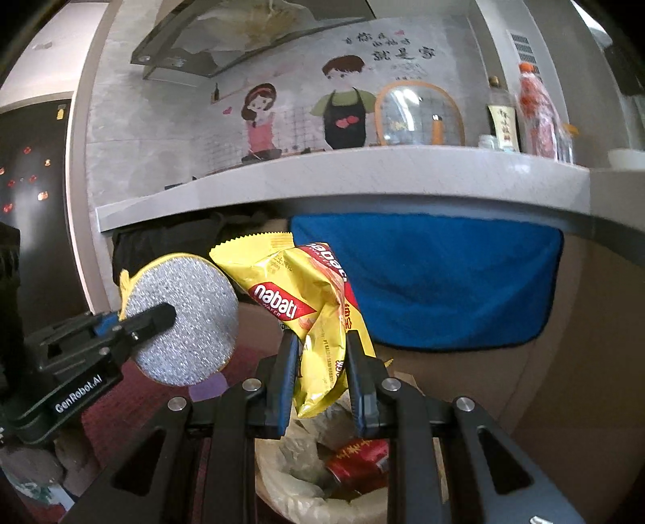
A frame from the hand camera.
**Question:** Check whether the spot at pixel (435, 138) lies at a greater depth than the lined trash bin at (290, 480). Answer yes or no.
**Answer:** Yes

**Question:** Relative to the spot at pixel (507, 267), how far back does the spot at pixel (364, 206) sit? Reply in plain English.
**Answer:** Along the viewing axis, the spot at pixel (364, 206) lies beyond the spot at pixel (507, 267) by 2.8 inches.

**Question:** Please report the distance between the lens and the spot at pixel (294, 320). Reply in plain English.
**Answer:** The distance from the camera to the spot at pixel (294, 320) is 4.1 inches.

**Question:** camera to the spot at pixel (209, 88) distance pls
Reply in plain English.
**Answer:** Along the camera's viewing axis, the spot at pixel (209, 88) is 37.0 inches out.

